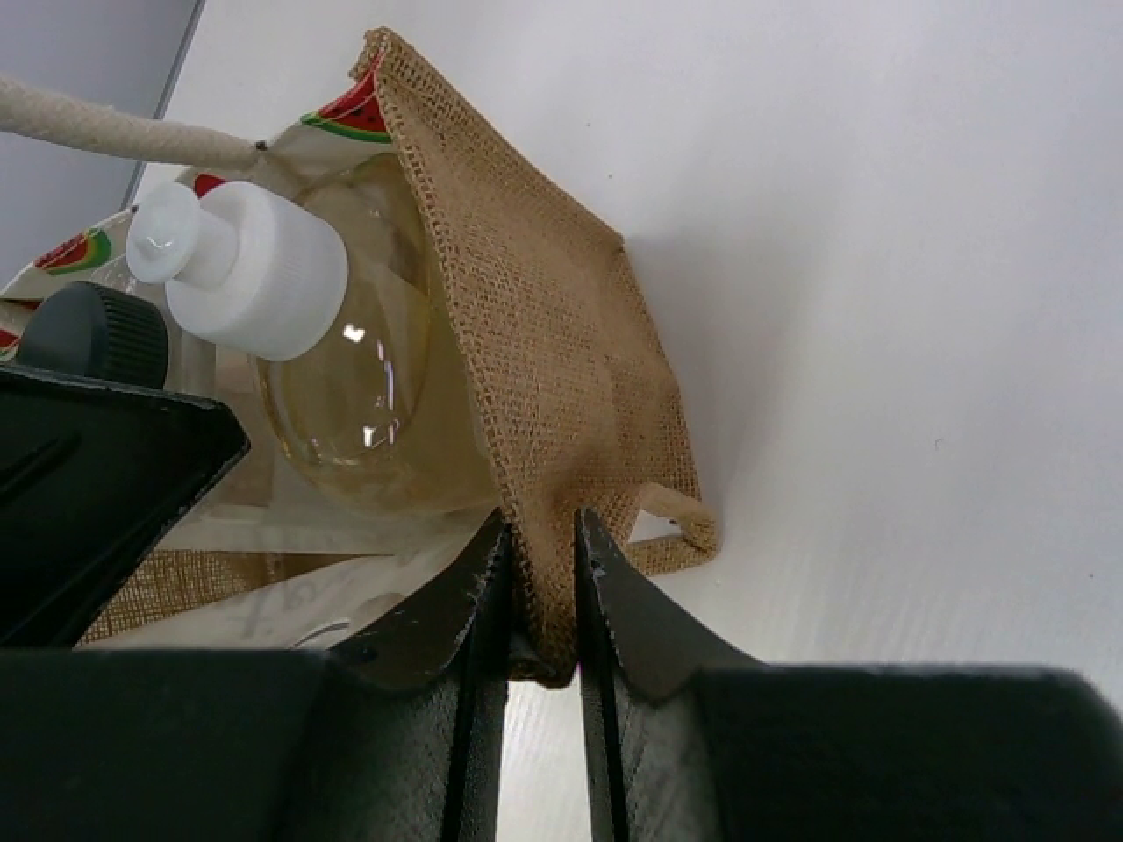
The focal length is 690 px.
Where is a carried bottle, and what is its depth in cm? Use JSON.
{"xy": [321, 288], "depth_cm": 12.6}
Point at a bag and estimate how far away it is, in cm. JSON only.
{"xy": [574, 390], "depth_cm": 15.9}
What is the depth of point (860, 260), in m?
0.248
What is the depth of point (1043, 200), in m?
0.225
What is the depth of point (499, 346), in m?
0.138
